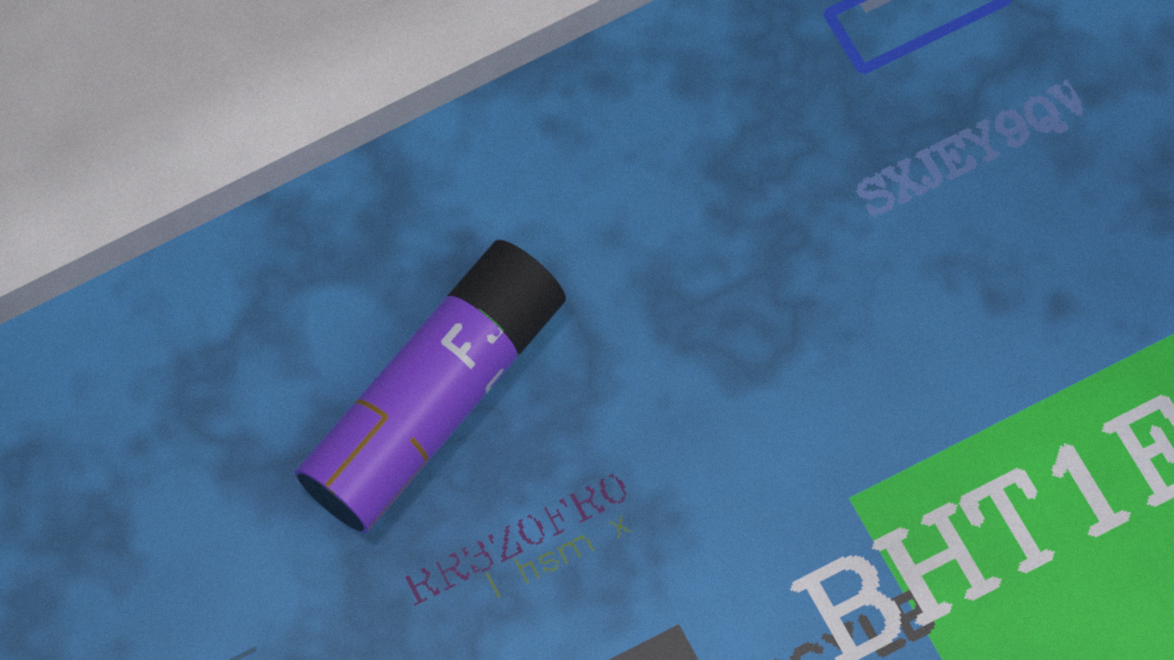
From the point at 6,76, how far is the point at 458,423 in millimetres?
135

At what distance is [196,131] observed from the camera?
0.754 meters

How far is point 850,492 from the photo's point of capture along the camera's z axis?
2.402 ft

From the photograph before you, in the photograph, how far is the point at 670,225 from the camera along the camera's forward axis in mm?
757

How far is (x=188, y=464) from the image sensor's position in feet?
2.423

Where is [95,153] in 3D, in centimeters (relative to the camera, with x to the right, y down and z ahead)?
(-11.2, -4.0, 75.3)

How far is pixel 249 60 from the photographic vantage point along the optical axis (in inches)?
29.93

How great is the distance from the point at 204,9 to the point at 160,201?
4.9 cm

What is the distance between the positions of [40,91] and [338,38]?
2.74 inches

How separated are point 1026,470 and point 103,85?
0.749ft

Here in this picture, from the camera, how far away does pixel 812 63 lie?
771 millimetres

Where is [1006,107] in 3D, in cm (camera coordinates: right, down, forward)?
(9.7, -5.2, 76.6)

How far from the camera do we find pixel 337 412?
2.435 feet

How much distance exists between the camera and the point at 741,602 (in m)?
0.723
